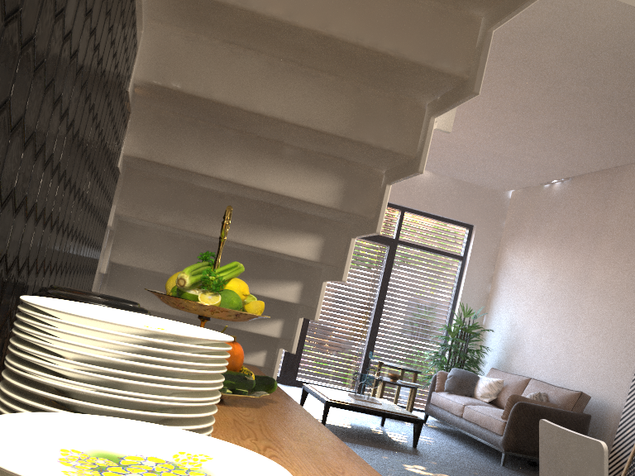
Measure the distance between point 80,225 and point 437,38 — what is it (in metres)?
1.03

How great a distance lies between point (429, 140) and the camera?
2207 millimetres

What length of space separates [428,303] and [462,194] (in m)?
1.70

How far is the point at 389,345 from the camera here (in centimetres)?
1081

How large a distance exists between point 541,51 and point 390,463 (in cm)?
352

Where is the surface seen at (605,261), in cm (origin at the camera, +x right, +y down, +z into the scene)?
(330, 27, 842)

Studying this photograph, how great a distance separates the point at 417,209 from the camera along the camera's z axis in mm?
10830

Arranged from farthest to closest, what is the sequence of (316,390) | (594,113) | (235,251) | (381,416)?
1. (316,390)
2. (381,416)
3. (594,113)
4. (235,251)

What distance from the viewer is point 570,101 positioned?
6.57m

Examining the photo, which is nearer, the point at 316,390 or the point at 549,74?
the point at 549,74

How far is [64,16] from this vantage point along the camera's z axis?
2.95ft

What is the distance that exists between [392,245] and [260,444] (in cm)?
969

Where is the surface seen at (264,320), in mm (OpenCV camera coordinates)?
(-238, 373, 3300)

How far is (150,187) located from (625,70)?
436cm

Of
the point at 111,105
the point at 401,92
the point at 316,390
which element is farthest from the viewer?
the point at 316,390

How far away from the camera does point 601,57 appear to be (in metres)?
5.54

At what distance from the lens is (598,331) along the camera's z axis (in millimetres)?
8204

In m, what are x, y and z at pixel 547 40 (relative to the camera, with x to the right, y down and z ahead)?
(1.68, -1.43, 5.47)

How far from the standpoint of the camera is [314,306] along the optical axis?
3051 mm

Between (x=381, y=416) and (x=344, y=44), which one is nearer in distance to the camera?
(x=344, y=44)

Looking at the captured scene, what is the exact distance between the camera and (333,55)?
2034mm

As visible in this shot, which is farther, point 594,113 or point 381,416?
point 381,416

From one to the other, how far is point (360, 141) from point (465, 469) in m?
5.19
